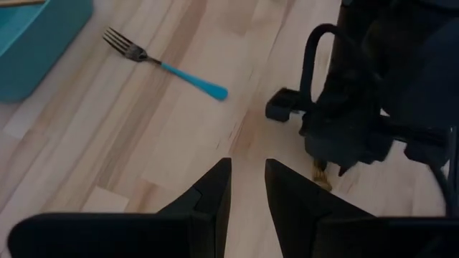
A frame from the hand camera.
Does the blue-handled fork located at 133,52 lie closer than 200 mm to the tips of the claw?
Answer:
no
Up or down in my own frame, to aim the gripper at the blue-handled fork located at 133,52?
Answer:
up
